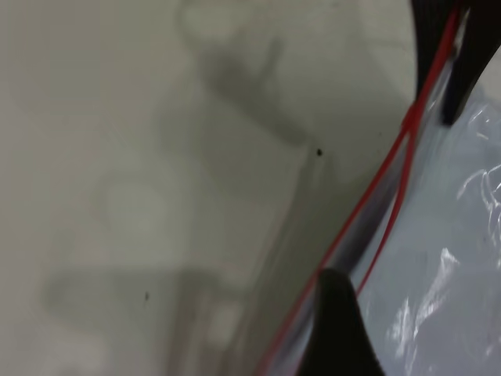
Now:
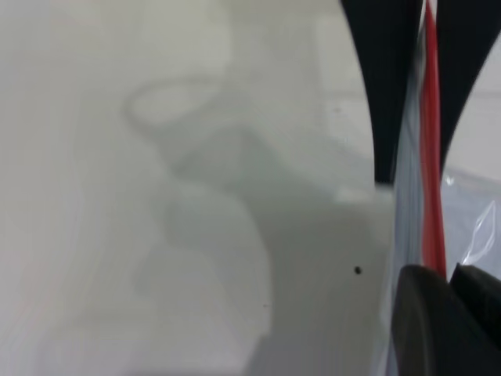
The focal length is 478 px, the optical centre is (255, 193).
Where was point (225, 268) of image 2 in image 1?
[202, 140]
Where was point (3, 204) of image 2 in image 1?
[2, 47]
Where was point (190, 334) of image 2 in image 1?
[164, 191]
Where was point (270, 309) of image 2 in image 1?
[236, 181]
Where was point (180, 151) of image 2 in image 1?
[174, 26]
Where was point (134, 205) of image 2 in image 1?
[125, 70]
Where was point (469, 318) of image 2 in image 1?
on the gripper
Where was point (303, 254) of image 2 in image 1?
[272, 140]
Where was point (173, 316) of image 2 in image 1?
[151, 173]
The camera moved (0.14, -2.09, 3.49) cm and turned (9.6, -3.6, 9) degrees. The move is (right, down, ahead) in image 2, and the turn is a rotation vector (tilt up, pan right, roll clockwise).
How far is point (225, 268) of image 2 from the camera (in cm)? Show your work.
Match in image 1: (202, 140)
Lens distortion: small
Corrected for the turn = (202, 140) rotated by (-9.6, 3.6, -9) degrees = (231, 227)
Parallax in y = 227 - 268 = -41 px
Pixels from centre = 227 - 193 = 34 px
Depth = (focal length * move down - pixels from centre * move ahead) / parallax = (478 * (-2.09) - 34 * 3.49) / (-41) = (-999.02 - 118.66) / (-41) = -1117.68 / (-41) = 27.3 cm
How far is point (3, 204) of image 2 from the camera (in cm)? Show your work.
Match in image 1: (2, 47)
Lens distortion: small
Corrected for the turn = (2, 47) rotated by (-9.6, 3.6, -9) degrees = (33, 170)
Parallax in y = 170 - 204 = -34 px
Pixels from centre = 170 - 193 = -23 px
Depth = (focal length * move down - pixels from centre * move ahead) / parallax = (478 * (-2.09) - (-23) * 3.49) / (-34) = (-999.02 - (-80.27)) / (-34) = -918.75 / (-34) = 27.0 cm
